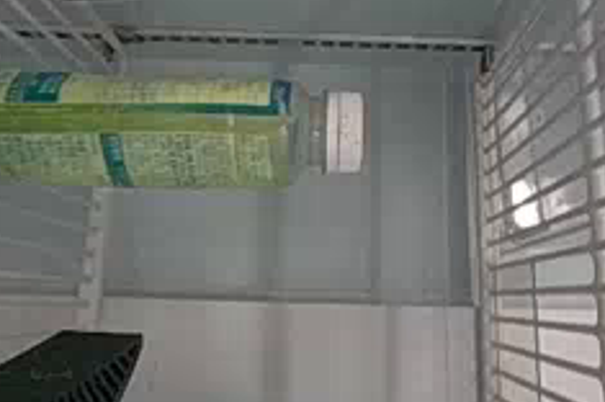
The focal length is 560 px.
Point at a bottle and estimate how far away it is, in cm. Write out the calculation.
Pixel: (75, 130)
Endpoints: (167, 186), (172, 80)
Span in pixels = √((172 − 167)² + (186 − 80)²) = 106 px
Real span ≈ 5.1 cm
Distance from the camera = focal length × real span ÷ span in pixels = 560 × 5.1 ÷ 106 = 26.9 cm
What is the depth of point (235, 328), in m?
0.388
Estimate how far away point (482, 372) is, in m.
0.378
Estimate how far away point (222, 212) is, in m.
0.422
